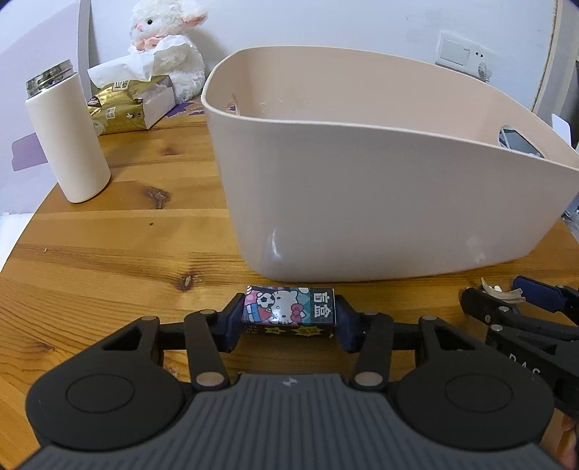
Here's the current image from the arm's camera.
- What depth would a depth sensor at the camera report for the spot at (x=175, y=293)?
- 17.4 cm
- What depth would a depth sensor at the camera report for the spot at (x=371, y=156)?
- 9.2 cm
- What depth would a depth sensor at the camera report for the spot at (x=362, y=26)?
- 42.1 cm
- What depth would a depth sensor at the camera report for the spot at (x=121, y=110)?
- 32.2 cm
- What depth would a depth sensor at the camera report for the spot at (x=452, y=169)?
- 9.5 cm
